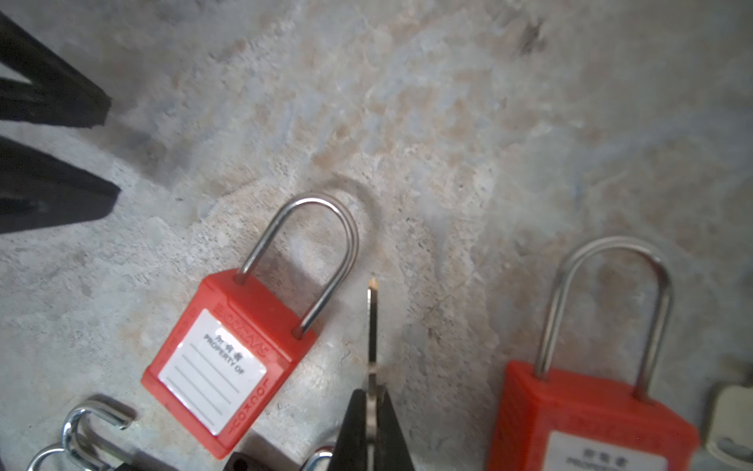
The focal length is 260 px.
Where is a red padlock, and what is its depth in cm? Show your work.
Location: (236, 345)
Endpoints: (176, 418), (341, 203)
Apparent size = sqrt((341 - 176)^2 + (418 - 203)^2) = 271 px
Real size ≈ 8.7 cm
Depth = focal length * real size / apparent size = 260 * 8.7 / 271 = 8.3 cm
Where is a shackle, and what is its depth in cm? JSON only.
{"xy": [631, 244], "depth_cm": 7.9}
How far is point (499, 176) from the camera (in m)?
0.085
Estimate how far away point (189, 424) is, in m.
0.089
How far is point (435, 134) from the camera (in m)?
0.087
